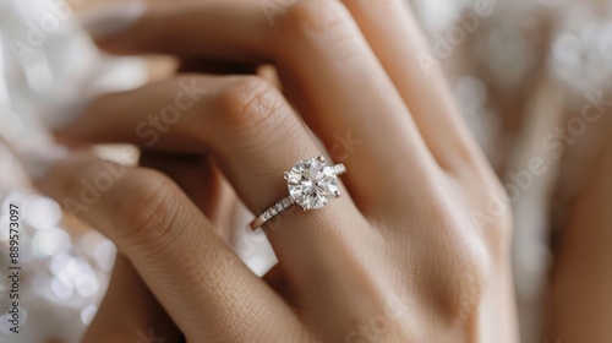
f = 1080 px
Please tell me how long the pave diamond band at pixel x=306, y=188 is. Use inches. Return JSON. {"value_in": 0.7}
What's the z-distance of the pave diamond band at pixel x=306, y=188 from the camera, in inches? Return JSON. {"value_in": 7.2}
